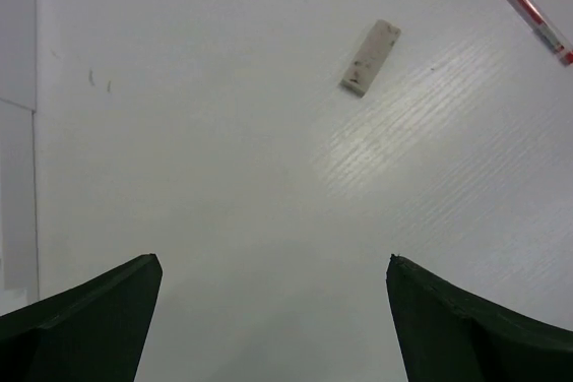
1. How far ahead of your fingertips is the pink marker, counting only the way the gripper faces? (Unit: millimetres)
204 millimeters.
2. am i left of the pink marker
Yep.
